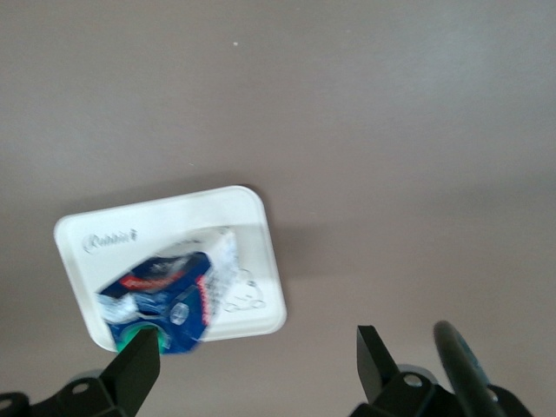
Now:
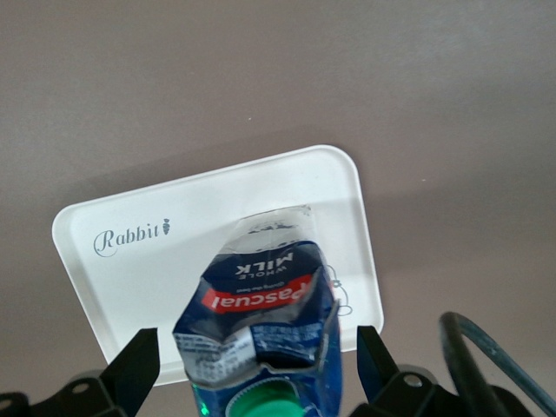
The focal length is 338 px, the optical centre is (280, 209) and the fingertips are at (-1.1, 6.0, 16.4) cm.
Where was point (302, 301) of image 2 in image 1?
[168, 283]
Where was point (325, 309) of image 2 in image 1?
[177, 289]
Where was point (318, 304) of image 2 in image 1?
[174, 286]
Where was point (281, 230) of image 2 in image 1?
[194, 244]
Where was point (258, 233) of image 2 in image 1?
[180, 245]
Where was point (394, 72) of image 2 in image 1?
[290, 140]
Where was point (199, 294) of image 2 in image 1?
[123, 278]
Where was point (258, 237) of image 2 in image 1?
[178, 247]
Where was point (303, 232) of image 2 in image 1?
[205, 246]
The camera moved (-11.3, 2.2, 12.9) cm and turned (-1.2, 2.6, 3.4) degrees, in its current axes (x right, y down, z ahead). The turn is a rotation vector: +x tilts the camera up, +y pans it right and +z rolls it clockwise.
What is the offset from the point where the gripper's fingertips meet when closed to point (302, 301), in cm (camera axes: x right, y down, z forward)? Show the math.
Same point in image 1: (168, 283)
Lens distortion: small
Corrected for the turn = (168, 283) rotated by (1.2, -2.6, -3.4) degrees = (156, 284)
Parallax in x = 156 - 302 = -146 px
Pixels from centre = 156 - 280 = -124 px
Depth = (focal length × move right - pixels from centre × move ahead) / parallax = (338 × (-11.3) - (-124) × 12.9) / (-146) = (-3819.4 - (-1599.6)) / (-146) = -2219.8 / (-146) = 15.2 cm
Right of the camera = (x - centre x) × depth / focal length = (302 - 280) × 15.2 / 338 = 1.0 cm
Down from the camera = (y - centre y) × depth / focal length = (301 - 209) × 15.2 / 338 = 4.1 cm
Offset = (right, down, depth) - fingertips = (1.0, 4.1, 15.2) - (-1.1, 6.0, 16.4) = (2.1, -1.9, -1.2) cm
Is that point where the fingertips would close? no
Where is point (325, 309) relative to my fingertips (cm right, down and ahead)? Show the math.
Same point in image 1: (177, 289)
Lens distortion: small
Corrected for the turn = (177, 289) rotated by (1.2, -2.6, -3.4) degrees = (165, 289)
Parallax in x = 165 - 325 = -160 px
Pixels from centre = 165 - 280 = -115 px
Depth = (focal length × move right - pixels from centre × move ahead) / parallax = (338 × (-11.3) - (-115) × 12.9) / (-160) = (-3819.4 - (-1483.5)) / (-160) = -2335.9 / (-160) = 14.6 cm
Right of the camera = (x - centre x) × depth / focal length = (325 - 280) × 14.6 / 338 = 1.9 cm
Down from the camera = (y - centre y) × depth / focal length = (309 - 209) × 14.6 / 338 = 4.3 cm
Offset = (right, down, depth) - fingertips = (1.9, 4.3, 14.6) - (-1.1, 6.0, 16.4) = (3.0, -1.7, -1.8) cm
Is that point where the fingertips would close? maybe
